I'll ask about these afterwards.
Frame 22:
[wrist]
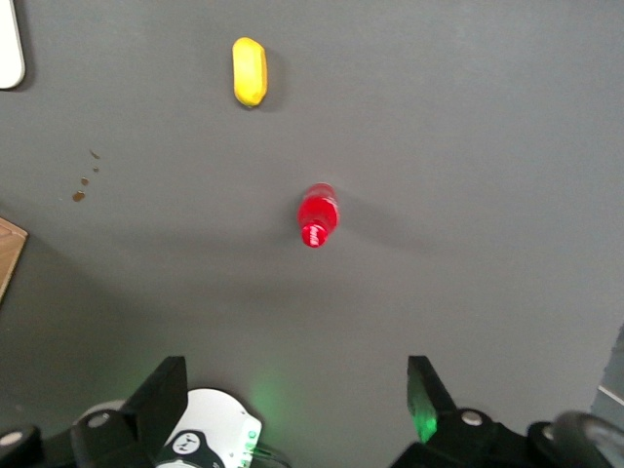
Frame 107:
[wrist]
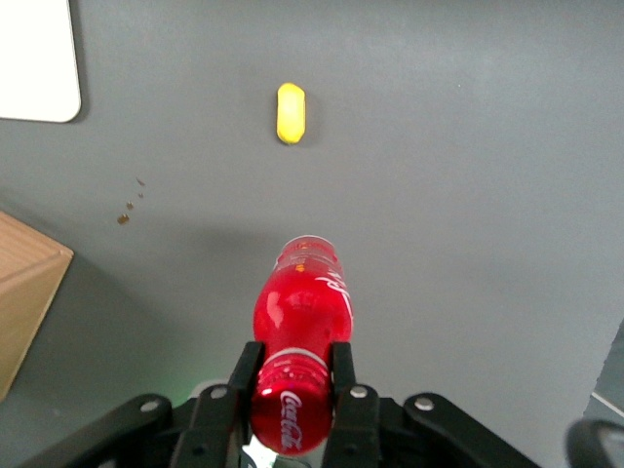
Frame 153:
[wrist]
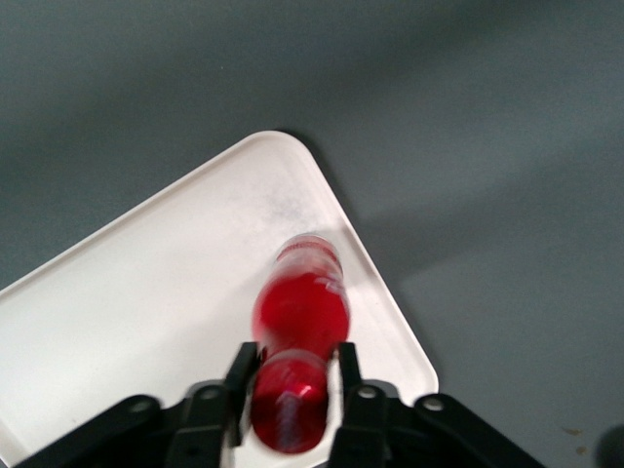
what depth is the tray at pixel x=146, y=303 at approx. 30.8 cm
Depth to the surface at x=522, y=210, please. approx. 28.9 cm
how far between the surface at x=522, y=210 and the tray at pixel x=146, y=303 approx. 31.0 cm
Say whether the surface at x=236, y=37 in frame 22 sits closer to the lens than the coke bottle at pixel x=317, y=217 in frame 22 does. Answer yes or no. no
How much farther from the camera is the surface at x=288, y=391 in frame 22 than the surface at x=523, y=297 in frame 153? 36.6 cm
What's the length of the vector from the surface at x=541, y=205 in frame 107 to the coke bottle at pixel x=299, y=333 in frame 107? approx. 60.4 cm
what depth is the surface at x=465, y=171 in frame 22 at approx. 55.1 cm
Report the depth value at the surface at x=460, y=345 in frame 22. approx. 63.4 cm
